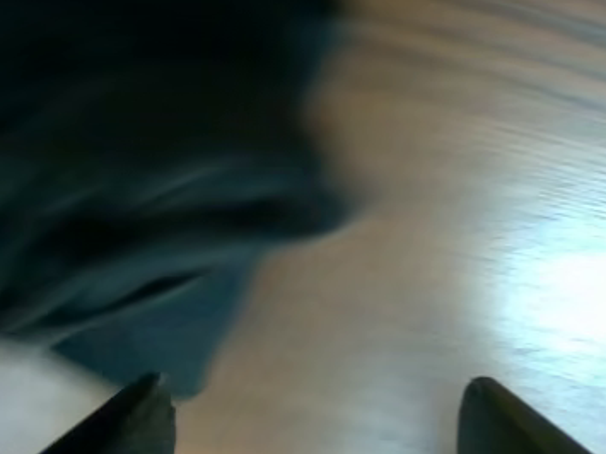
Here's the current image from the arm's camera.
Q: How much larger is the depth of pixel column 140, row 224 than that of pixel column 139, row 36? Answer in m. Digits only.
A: 0.032
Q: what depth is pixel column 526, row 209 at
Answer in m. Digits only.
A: 0.193
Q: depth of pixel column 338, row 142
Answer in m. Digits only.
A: 0.189
